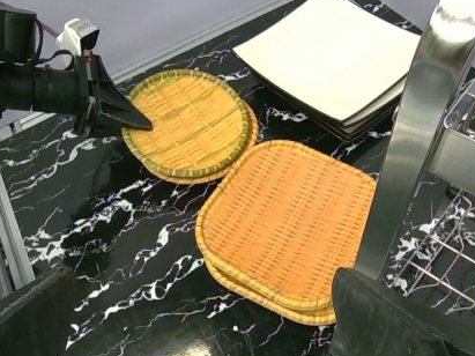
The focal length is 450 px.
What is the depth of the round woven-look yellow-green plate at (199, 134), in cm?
65.8
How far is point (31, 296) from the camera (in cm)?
11.5
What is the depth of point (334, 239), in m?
0.535
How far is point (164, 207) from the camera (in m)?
0.628
